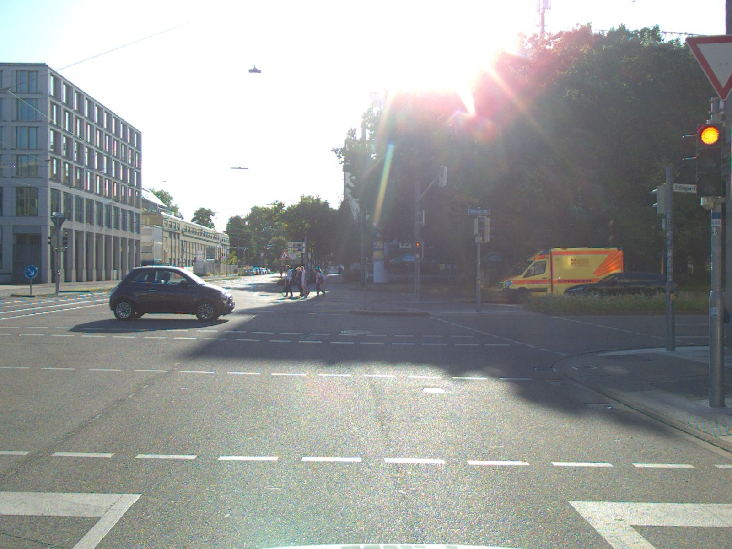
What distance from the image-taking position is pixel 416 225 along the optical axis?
134 ft

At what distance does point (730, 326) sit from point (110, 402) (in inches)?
464

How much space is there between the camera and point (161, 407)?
8331 millimetres

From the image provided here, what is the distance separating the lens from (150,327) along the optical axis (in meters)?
19.0

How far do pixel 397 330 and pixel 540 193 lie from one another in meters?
25.6

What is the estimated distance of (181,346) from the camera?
48.2 ft

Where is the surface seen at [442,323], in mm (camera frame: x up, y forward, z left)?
(-1343, 21500, -2229)

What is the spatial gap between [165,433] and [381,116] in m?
46.3

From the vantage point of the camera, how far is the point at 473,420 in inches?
319

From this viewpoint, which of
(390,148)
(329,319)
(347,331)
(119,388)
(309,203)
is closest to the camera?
(119,388)

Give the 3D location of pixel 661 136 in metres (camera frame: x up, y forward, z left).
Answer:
(7.70, 43.21, -17.24)

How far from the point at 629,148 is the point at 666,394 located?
35.9 m

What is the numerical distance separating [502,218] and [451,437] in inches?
1516

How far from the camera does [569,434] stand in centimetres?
741

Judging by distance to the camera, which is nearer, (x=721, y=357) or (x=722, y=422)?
(x=722, y=422)

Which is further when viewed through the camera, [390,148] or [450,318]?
[390,148]

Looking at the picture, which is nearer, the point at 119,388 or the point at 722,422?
the point at 722,422

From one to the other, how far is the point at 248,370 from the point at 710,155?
278 inches

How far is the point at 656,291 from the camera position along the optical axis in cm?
2631

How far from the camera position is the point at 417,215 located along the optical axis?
4074cm

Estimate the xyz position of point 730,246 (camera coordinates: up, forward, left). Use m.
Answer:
(0.53, 14.55, -7.15)

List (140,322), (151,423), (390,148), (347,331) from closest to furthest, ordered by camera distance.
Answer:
(151,423) → (347,331) → (140,322) → (390,148)

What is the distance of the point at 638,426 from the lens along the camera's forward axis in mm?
7918
